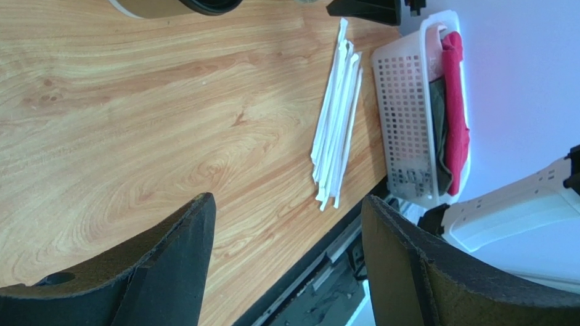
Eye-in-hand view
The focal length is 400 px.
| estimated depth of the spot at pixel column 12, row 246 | 264 millimeters. |
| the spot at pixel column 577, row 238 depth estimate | 811 millimeters. |
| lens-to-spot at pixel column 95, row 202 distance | 309 millimeters. |
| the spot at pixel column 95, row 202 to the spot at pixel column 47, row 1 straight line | 149 millimeters. |
